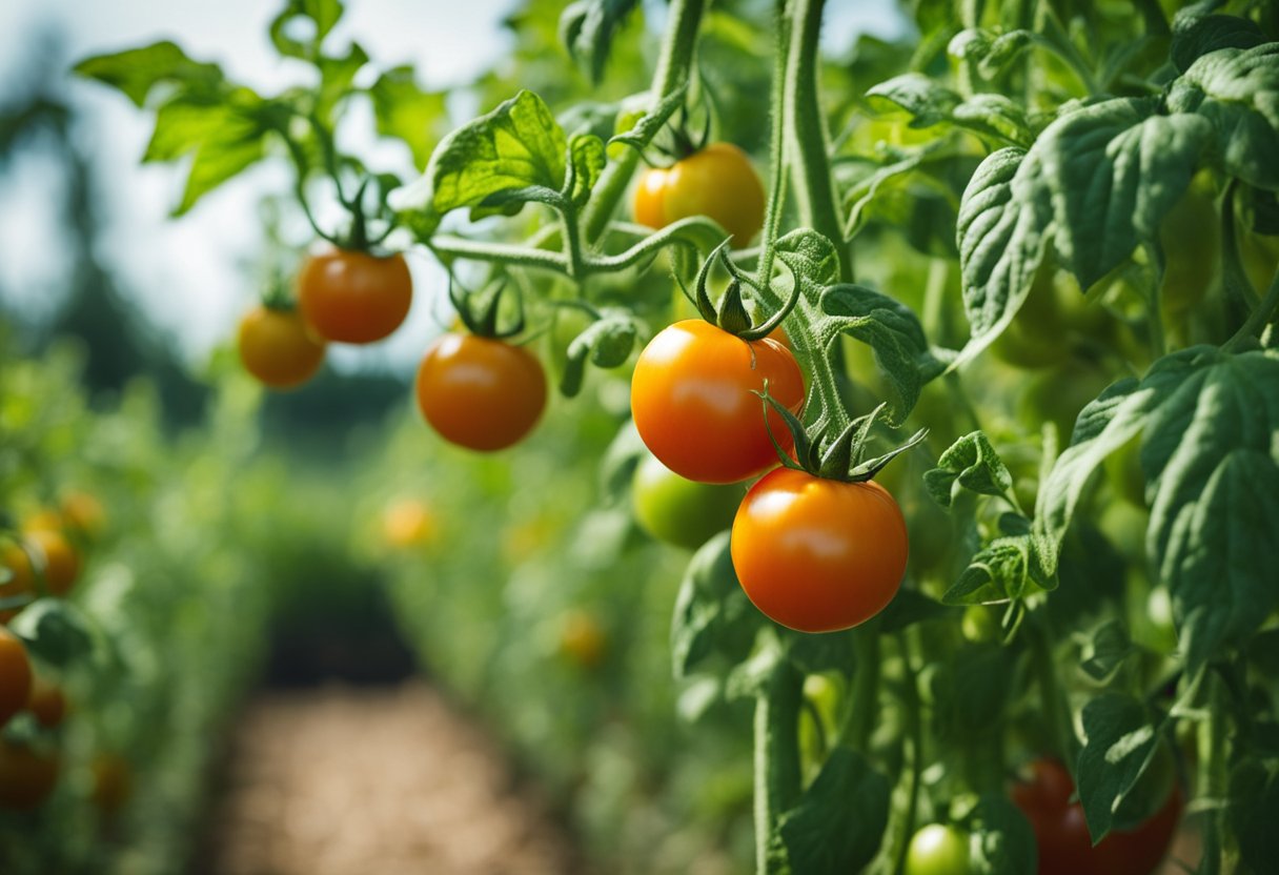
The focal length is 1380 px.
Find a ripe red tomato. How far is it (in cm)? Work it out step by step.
Location: (818, 550)
Endpoints: (733, 530), (905, 569)
Size in the image = √((905 - 733)² + (569 - 530)²) = 176 px
Actual size ≈ 4.7 cm
Depth = focal length · actual size / size in the image = 1380 · 4.7 / 176 = 36.9 cm
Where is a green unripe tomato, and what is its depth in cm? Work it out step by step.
Location: (681, 504)
Endpoints: (631, 489), (732, 521)
Size in the image = √((732 - 631)² + (521 - 489)²) = 106 px
Actual size ≈ 3.8 cm
Depth = focal length · actual size / size in the image = 1380 · 3.8 / 106 = 49.5 cm
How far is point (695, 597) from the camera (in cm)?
49.4
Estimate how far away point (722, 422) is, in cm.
36.9
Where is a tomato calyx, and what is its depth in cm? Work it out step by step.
Location: (835, 447)
Endpoints: (769, 432), (921, 441)
Size in the image = √((921 - 769)² + (441 - 432)²) = 152 px
Actual size ≈ 4.2 cm
Depth = focal length · actual size / size in the image = 1380 · 4.2 / 152 = 38.1 cm
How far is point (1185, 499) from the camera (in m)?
0.328
